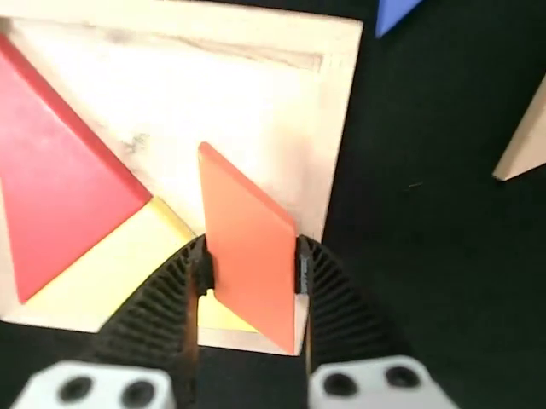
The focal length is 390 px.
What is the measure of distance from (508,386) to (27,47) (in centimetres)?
23.0

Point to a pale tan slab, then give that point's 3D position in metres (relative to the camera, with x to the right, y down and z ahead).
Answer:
(525, 141), at (0.085, -0.019, 0.129)

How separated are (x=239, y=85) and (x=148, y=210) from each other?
0.054 metres

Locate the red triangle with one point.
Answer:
(60, 196)

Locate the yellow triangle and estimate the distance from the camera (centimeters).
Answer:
(112, 268), 14.6 centimeters

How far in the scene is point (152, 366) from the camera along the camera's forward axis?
80mm

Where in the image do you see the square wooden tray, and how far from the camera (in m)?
(339, 102), 0.127 m

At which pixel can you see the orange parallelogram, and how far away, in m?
(248, 225), 0.125 m

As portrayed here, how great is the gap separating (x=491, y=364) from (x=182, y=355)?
0.147 meters

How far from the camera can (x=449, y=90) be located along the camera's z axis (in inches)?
5.04

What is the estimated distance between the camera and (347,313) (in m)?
0.095

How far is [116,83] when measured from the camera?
127 mm

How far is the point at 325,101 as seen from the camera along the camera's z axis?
0.127 m

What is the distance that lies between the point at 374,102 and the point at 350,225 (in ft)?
0.148

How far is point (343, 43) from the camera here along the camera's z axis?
119mm

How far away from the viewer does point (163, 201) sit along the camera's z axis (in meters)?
0.142

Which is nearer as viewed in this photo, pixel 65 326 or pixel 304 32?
pixel 304 32

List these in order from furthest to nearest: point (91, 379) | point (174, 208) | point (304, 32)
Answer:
point (174, 208) > point (304, 32) > point (91, 379)

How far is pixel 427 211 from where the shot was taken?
0.469 feet

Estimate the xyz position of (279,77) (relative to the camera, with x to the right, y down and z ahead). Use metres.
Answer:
(0.004, -0.039, 0.125)

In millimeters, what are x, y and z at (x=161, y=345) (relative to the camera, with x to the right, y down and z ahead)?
(-23, 32, 85)

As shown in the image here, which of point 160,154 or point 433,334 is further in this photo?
point 433,334
